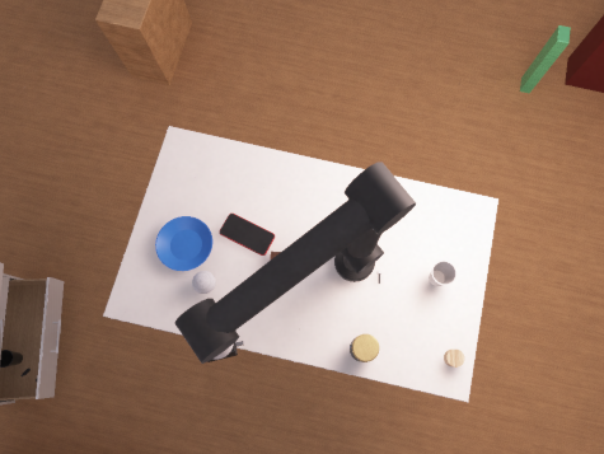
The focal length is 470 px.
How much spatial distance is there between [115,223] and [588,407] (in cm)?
250.7

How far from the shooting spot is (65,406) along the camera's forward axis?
221.5 cm

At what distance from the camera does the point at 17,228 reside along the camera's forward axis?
246.9 cm

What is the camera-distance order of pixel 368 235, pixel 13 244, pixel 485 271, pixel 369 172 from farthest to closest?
pixel 13 244 → pixel 485 271 → pixel 368 235 → pixel 369 172

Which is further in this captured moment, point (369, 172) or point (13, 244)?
point (13, 244)

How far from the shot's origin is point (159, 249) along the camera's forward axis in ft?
4.610

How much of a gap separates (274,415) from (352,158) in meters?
1.362

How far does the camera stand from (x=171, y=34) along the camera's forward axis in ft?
8.380

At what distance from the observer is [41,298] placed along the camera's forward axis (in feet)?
7.704

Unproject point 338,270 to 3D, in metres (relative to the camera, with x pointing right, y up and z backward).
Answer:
(0.109, -0.126, -1.355)

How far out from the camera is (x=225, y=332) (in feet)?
3.101

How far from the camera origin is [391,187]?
82.4cm

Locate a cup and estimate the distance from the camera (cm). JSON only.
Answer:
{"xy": [443, 274], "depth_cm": 137.1}

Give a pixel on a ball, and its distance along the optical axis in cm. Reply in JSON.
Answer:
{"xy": [204, 282], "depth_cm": 132.7}

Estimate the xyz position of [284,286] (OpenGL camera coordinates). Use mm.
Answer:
(-34, -116, -902)

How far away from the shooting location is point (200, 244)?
142.2cm

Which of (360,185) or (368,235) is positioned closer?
(360,185)

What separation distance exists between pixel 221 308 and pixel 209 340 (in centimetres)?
6.8

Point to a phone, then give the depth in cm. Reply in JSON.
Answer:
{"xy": [247, 234], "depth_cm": 142.2}

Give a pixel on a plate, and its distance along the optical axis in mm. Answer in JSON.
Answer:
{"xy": [183, 243], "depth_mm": 1425}

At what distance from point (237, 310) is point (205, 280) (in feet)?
1.419
